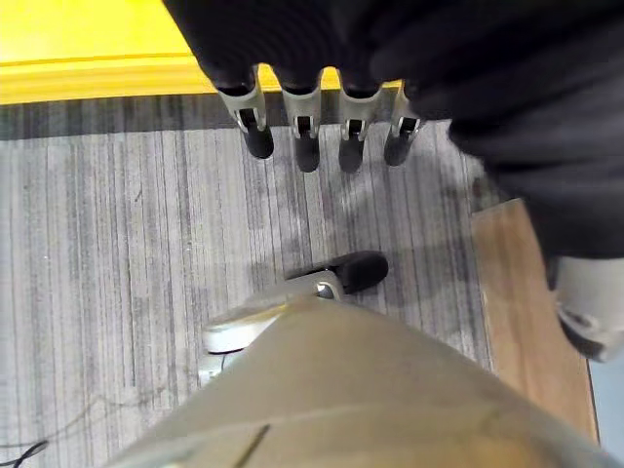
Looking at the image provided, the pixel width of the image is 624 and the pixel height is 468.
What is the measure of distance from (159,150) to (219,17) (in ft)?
1.970

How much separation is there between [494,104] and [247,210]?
0.524m

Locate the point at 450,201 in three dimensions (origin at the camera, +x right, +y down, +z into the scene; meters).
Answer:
(0.250, -0.094, 0.571)

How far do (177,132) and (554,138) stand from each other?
2.088 ft

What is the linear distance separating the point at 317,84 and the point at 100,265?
1.966ft

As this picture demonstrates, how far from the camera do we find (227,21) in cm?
6.9

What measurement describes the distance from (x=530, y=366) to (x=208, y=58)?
62.5 cm

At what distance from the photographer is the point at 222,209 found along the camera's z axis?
56.9cm

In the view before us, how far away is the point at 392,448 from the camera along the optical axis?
10.0 centimetres

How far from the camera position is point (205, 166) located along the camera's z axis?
1.895 feet

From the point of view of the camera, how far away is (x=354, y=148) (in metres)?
0.177

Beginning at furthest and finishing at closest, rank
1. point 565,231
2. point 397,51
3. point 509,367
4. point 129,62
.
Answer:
point 509,367
point 129,62
point 565,231
point 397,51

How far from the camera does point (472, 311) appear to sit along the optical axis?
0.539 m

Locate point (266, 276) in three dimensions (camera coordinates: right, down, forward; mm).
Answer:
(-95, 46, 557)

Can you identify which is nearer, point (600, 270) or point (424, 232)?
point (600, 270)

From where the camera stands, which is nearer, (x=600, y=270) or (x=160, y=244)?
(x=600, y=270)

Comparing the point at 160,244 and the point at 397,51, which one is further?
the point at 160,244

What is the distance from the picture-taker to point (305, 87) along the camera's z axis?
0.114 m

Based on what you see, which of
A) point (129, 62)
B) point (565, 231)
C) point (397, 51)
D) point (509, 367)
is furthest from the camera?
point (509, 367)

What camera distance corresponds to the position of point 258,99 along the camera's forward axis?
12.4 cm

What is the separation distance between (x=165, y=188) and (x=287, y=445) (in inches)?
22.66

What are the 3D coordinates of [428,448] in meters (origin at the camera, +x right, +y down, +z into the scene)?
(0.036, 0.065, 0.100)

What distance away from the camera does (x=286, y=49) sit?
0.075m
